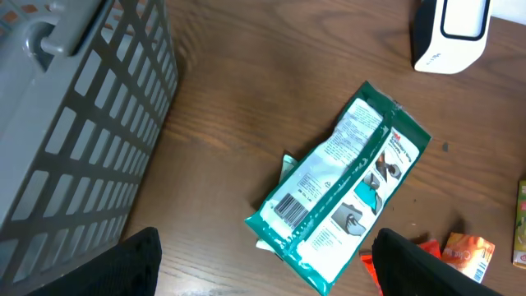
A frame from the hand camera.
Operator: How far would my fingertips travel in a straight line to get to the orange packet at column 468, row 252?
Robot: Around 0.385 m
